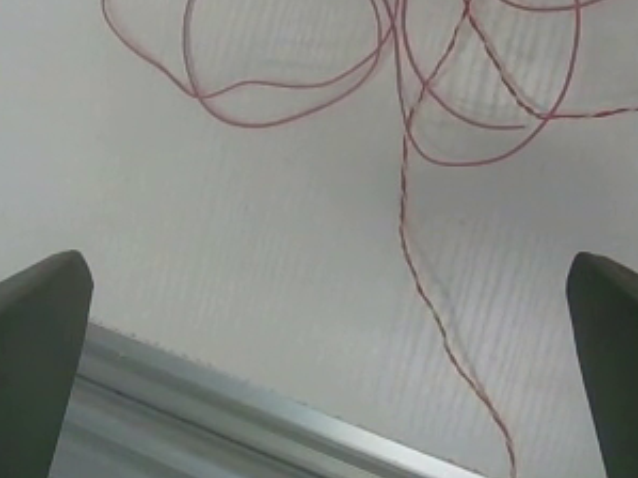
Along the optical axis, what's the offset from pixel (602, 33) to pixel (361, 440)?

5.9 cm

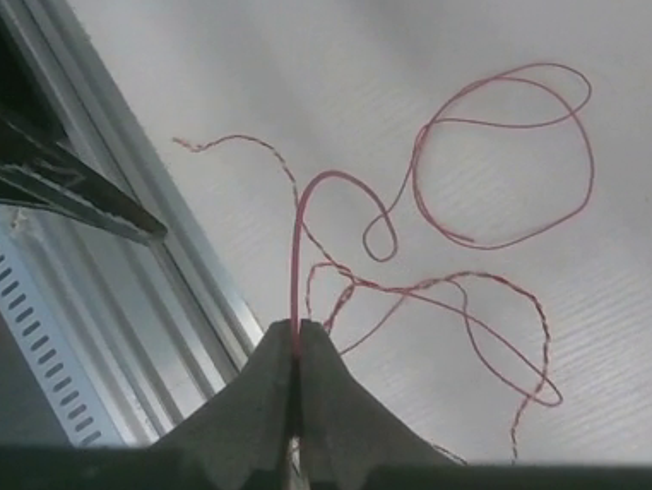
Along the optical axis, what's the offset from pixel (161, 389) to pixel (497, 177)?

-5.7 cm

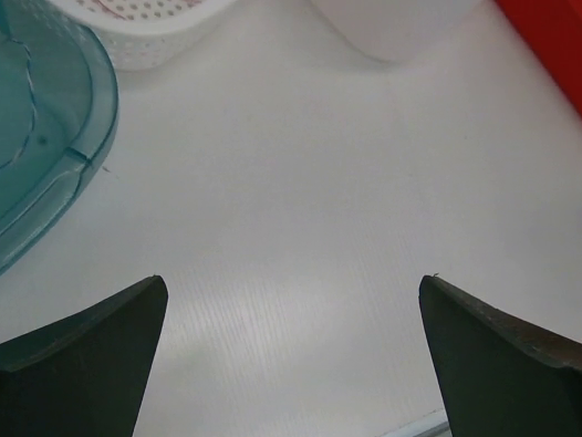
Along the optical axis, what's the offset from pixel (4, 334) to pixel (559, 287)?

18.8 cm

